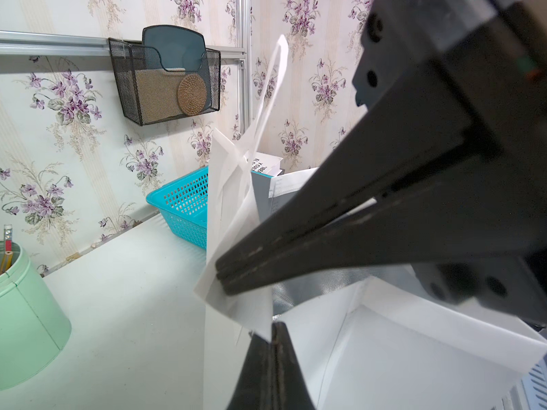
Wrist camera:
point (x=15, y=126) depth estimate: 0.41 meters.
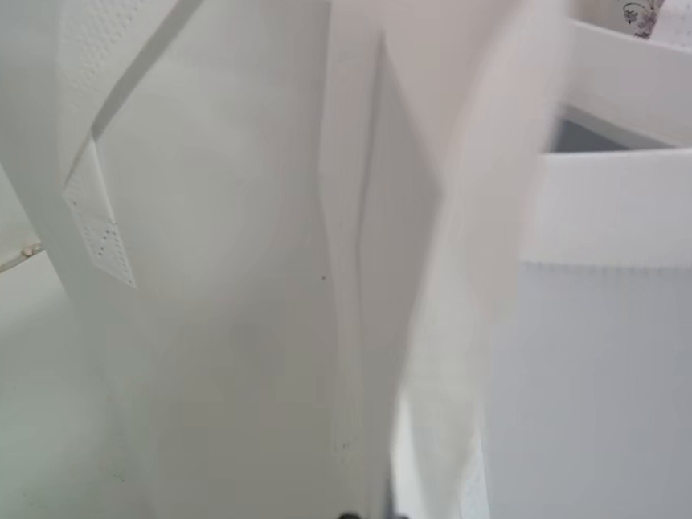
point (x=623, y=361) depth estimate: 0.09 meters.
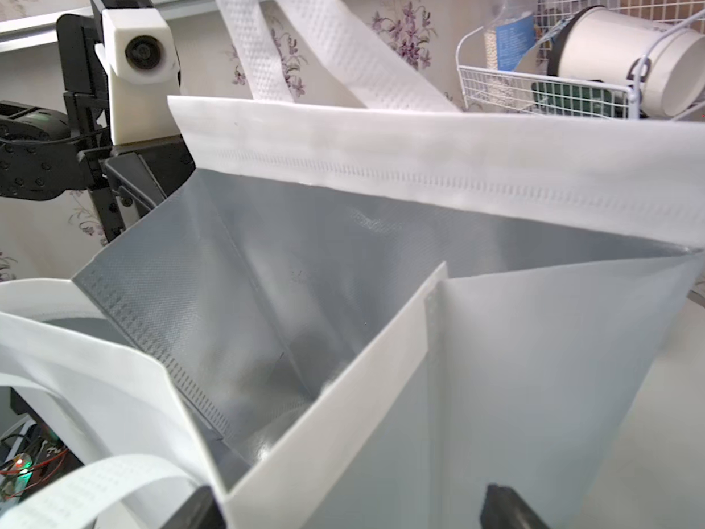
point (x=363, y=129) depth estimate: 0.13 meters.
